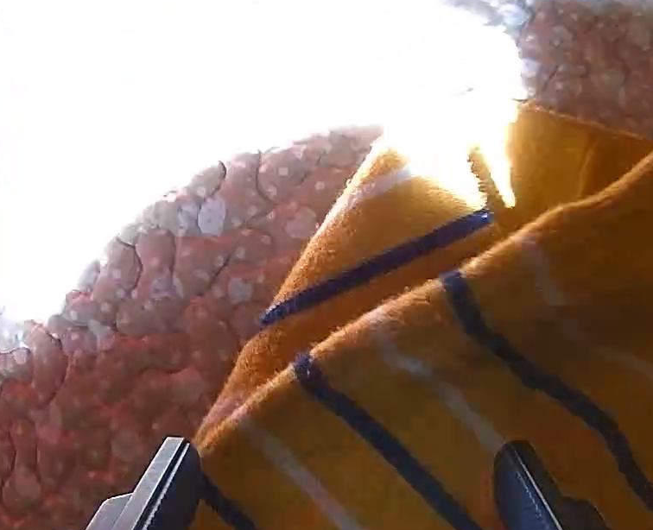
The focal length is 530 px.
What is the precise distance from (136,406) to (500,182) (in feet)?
0.459

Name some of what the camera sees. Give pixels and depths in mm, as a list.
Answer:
- striped yellow sweater [573,402]: 131 mm

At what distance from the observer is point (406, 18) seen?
20.3 cm

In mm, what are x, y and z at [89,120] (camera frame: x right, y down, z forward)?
(-105, -65, 214)

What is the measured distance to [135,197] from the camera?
0.644 feet

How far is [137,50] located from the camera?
22.2cm

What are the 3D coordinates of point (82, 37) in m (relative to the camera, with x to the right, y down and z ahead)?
(-0.124, -0.117, 0.234)

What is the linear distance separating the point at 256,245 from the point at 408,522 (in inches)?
4.05

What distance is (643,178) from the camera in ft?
0.441

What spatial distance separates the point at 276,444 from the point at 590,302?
9.2 centimetres

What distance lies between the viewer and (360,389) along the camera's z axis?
129 millimetres

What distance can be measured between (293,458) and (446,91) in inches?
5.51

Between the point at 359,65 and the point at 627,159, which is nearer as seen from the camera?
the point at 627,159

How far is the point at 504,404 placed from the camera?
0.431 ft

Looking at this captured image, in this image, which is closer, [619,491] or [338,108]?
[619,491]

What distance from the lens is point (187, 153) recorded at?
0.198m

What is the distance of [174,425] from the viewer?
166mm

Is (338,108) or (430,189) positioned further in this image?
(338,108)
